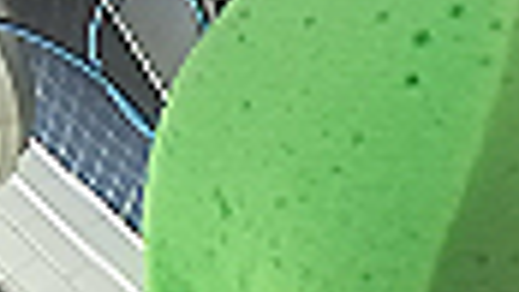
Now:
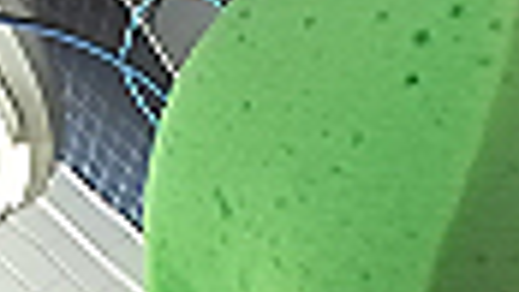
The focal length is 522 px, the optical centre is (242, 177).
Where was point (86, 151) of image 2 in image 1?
[62, 133]
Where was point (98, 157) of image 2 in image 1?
[74, 139]
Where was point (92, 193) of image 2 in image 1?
[68, 174]
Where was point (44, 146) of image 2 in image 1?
[13, 128]
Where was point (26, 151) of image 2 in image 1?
out of view
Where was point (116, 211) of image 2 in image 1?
[93, 193]
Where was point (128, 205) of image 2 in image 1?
[105, 187]
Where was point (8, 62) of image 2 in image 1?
out of view
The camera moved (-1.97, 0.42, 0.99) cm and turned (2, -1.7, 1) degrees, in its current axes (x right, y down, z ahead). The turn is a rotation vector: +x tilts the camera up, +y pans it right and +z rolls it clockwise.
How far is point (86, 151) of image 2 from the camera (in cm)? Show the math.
Same point in image 1: (62, 133)
Lens distortion: small
Without the rotation = (62, 133) rotated by (-2, 1.7, -1) degrees = (79, 155)
Disparity in x = 79 − 86 = -7 px, too small to triangulate
Depth ≈ 112.5 cm
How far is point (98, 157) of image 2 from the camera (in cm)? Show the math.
Same point in image 1: (74, 139)
Lens distortion: small
Without the rotation = (74, 139) rotated by (-2, 1.7, -1) degrees = (91, 160)
Disparity in x = 91 − 98 = -7 px, too small to triangulate
Depth ≈ 110.9 cm
